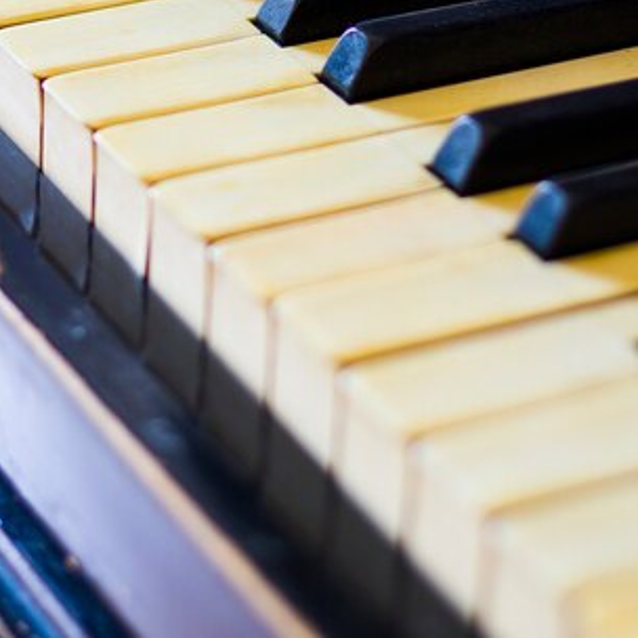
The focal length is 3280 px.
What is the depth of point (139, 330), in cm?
46.3
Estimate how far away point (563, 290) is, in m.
0.449
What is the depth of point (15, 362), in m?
0.468
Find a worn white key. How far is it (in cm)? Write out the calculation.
Position in the image: (334, 259)
Opposite edges: (213, 317), (523, 187)
Apparent span = sqrt((523 - 213)^2 + (317 - 187)^2) = 336 px
Physical span ≈ 4.7 cm
Depth = focal length * physical span / apparent span = 3280 * 4.7 / 336 = 45.9 cm
